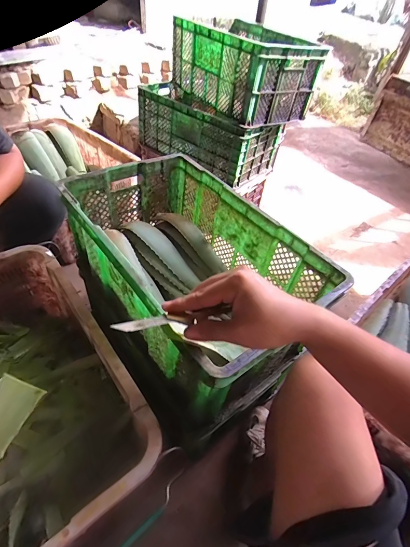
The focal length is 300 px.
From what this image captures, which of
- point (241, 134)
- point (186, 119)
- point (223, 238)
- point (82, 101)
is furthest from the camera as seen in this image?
point (82, 101)

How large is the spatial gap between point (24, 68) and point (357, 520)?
247.0 centimetres

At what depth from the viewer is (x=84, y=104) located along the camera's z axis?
6.848 feet

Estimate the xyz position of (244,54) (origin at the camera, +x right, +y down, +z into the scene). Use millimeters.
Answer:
(145, -810, 1124)

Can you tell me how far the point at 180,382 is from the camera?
0.64 m

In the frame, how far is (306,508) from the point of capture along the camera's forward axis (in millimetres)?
487

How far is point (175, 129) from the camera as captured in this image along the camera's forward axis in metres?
1.49

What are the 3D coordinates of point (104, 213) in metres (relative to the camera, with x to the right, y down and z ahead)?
(-0.300, -0.180, 0.900)

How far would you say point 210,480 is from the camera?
2.863 feet

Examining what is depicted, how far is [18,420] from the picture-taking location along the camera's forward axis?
0.32 m

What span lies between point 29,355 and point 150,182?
1.939ft

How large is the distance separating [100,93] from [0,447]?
2.35 meters

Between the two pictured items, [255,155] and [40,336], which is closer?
[40,336]

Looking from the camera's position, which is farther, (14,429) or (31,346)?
(31,346)

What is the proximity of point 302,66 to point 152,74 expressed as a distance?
1588 millimetres

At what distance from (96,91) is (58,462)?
2.24 meters

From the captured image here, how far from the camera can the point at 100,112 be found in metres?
2.16

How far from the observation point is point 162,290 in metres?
0.86

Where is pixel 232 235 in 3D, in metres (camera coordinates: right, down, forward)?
(0.082, -0.113, 0.895)

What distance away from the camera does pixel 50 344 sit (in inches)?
31.62

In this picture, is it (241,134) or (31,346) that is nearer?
(31,346)

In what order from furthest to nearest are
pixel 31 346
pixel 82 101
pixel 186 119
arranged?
pixel 82 101 > pixel 186 119 > pixel 31 346

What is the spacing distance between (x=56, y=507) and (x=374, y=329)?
0.93 meters
